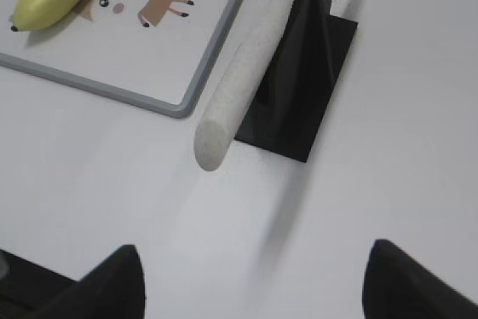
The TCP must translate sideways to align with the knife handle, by 5mm to the left.
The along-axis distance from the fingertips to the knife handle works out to 124mm.
